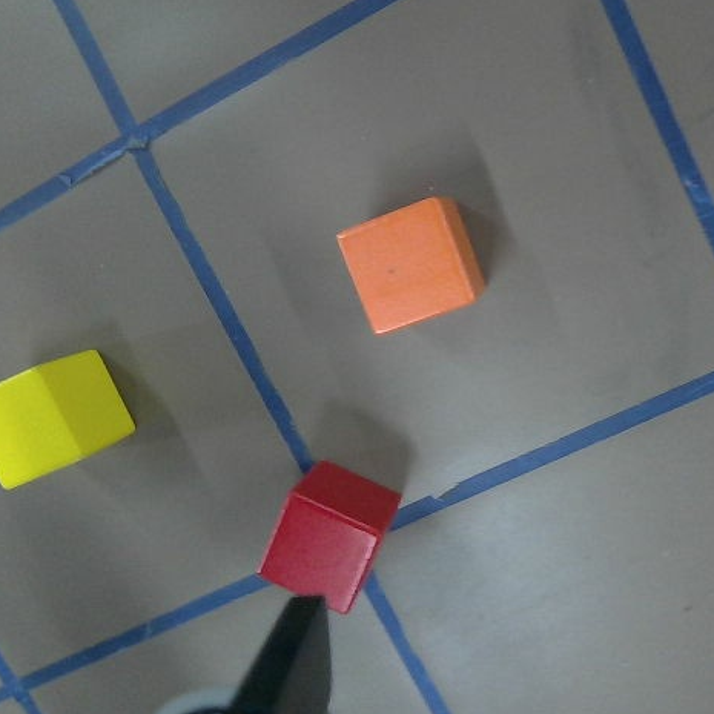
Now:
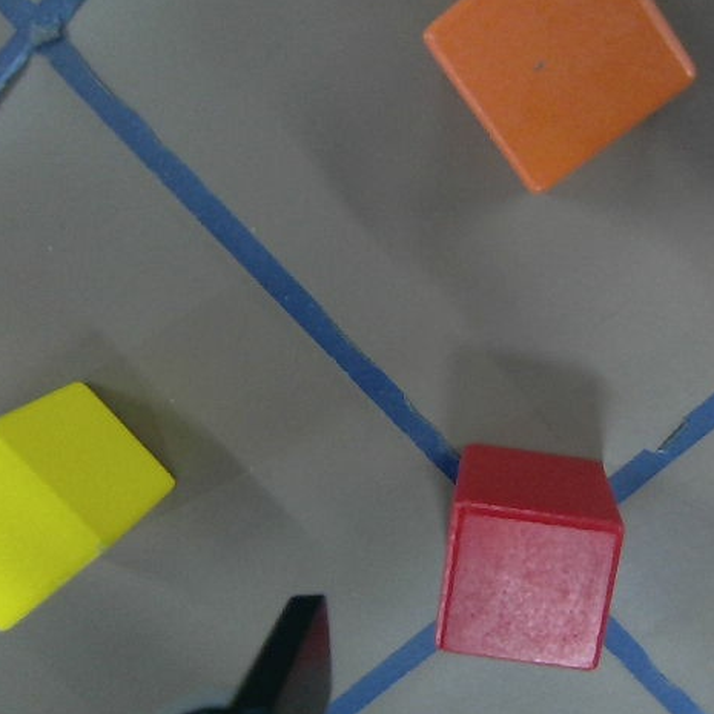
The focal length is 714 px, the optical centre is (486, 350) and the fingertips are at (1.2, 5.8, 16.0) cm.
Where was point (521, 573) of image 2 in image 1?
[318, 545]
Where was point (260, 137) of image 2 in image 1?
[247, 242]
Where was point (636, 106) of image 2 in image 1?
[437, 306]
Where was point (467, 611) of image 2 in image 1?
[281, 558]
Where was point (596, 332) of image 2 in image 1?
[417, 415]
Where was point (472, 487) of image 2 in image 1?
[306, 485]
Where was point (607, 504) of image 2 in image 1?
[381, 519]
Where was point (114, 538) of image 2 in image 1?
[89, 452]
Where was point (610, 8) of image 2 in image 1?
[435, 252]
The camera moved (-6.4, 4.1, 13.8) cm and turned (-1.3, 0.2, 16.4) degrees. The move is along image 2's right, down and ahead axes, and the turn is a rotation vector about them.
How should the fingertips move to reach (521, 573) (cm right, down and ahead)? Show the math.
In image 1: (318, 545)
Lens distortion: small
Corrected for the turn = (318, 545) rotated by (1.3, -0.2, -16.4) degrees = (376, 568)
Disparity in x = 376 - 521 = -145 px
Pixels from centre = 376 - 486 = -110 px
Depth = (focal length * move right - pixels from centre * move ahead) / disparity = (714 * (-6.4) - (-110) * 13.8) / (-145) = (-4569.6 - (-1518)) / (-145) = -3051.6 / (-145) = 21.0 cm
Right of the camera = (x - centre x) * depth / focal length = (521 - 486) * 21.0 / 714 = 1.0 cm
Down from the camera = (y - centre y) * depth / focal length = (573 - 350) * 21.0 / 714 = 6.6 cm
Offset = (right, down, depth) - fingertips = (1.0, 6.6, 21.0) - (1.2, 5.8, 16.0) = (-0.2, 0.8, 5.0) cm
Between the fingers? no
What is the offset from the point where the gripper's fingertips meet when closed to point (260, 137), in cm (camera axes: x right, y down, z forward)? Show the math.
In image 1: (247, 242)
Lens distortion: small
Corrected for the turn = (247, 242) rotated by (1.3, -0.2, -16.4) degrees = (220, 298)
Disparity in y = 298 - 137 = 161 px
Pixels from centre = 298 - 350 = -52 px
Depth = (focal length * move down - pixels from centre * move ahead) / disparity = (714 * 4.1 - (-52) * 13.8) / 161 = (2927.4 - (-717.6)) / 161 = 3645 / 161 = 22.6 cm
Right of the camera = (x - centre x) * depth / focal length = (260 - 486) * 22.6 / 714 = -7.2 cm
Down from the camera = (y - centre y) * depth / focal length = (137 - 350) * 22.6 / 714 = -6.7 cm
Offset = (right, down, depth) - fingertips = (-7.2, -6.7, 22.6) - (1.2, 5.8, 16.0) = (-8.4, -12.5, 6.6) cm
Between the fingers? no
